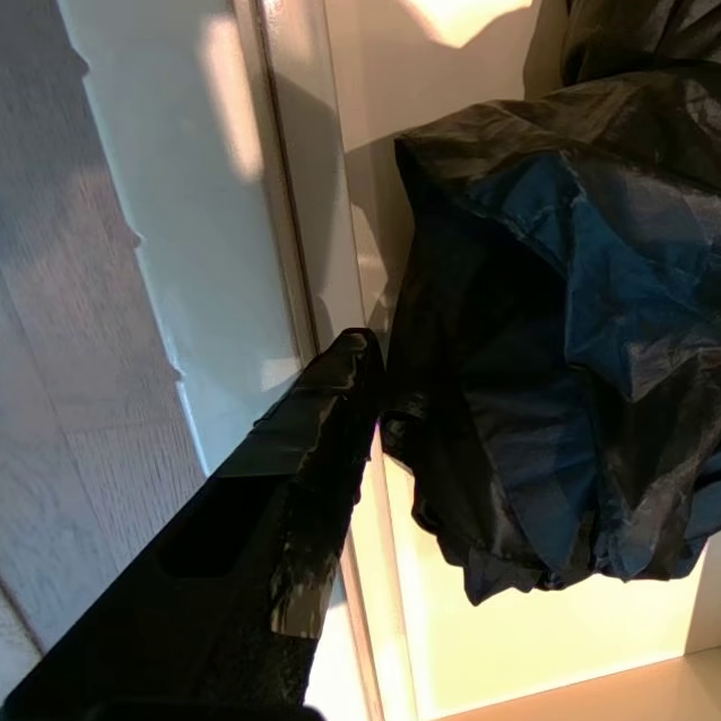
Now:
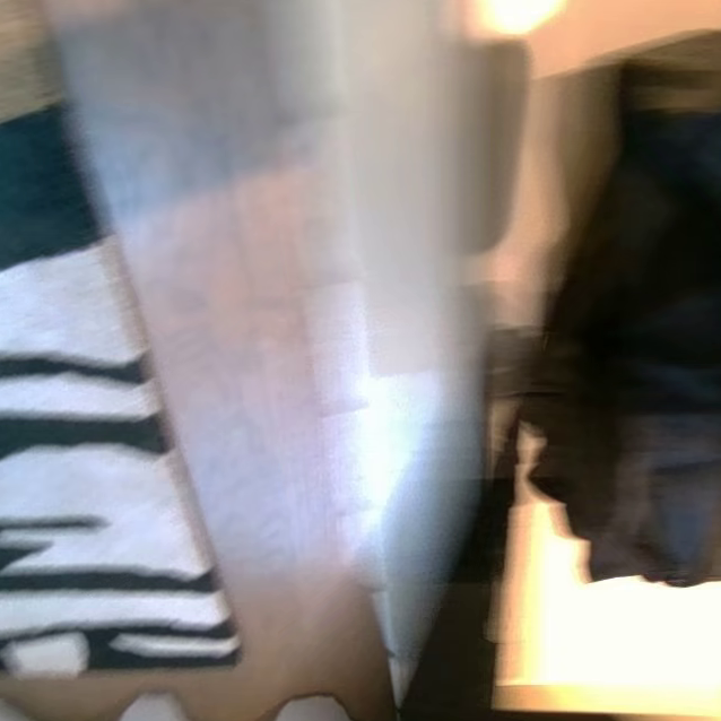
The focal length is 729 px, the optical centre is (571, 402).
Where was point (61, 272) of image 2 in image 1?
out of view
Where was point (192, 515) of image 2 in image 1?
[26, 639]
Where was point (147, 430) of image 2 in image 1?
out of view
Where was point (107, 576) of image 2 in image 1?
out of view
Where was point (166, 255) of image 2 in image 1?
out of view
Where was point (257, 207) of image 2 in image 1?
[36, 300]
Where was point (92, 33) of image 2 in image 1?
out of view
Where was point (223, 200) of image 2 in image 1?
out of view
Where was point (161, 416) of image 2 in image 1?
out of view
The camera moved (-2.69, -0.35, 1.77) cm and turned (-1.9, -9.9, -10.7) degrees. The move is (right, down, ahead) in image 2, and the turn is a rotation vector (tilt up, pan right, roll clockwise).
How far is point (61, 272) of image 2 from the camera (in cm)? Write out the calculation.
Match in image 1: out of view, so can't triangulate
Depth by eye ≈ 51.0 cm
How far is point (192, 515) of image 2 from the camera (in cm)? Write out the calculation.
Match in image 1: (26, 639)
Lens distortion: too large to triangulate
Depth by eye ≈ 66.0 cm
